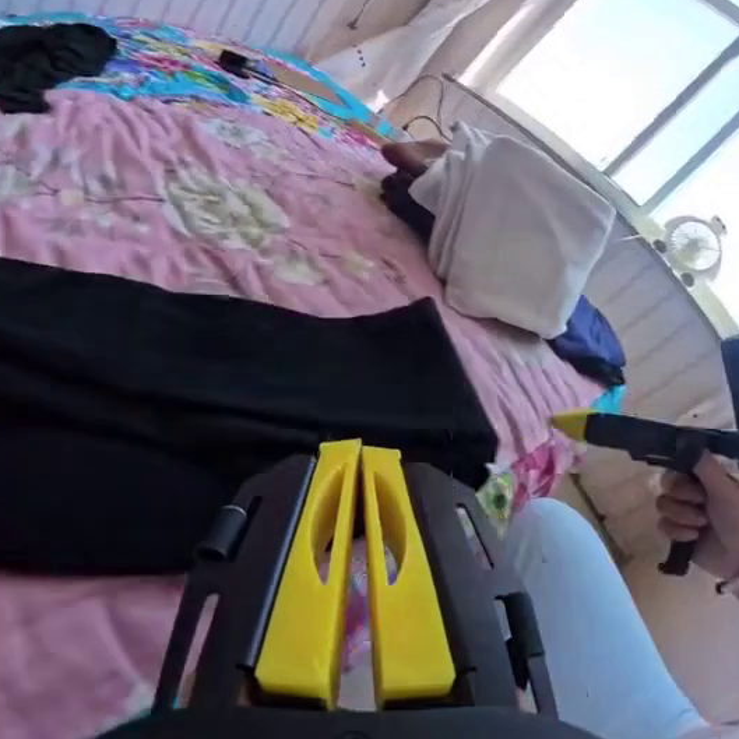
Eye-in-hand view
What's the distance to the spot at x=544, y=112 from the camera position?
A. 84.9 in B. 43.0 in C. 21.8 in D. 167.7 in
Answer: A. 84.9 in
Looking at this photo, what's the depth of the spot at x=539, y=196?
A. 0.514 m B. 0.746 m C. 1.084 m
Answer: B. 0.746 m
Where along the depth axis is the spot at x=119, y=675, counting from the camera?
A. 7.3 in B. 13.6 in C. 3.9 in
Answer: A. 7.3 in
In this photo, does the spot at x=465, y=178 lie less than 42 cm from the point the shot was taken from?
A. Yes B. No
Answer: B. No
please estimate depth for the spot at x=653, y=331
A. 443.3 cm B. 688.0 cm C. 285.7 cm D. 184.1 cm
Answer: D. 184.1 cm
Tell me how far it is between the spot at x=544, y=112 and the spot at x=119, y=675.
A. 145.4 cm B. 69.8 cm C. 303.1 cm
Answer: C. 303.1 cm
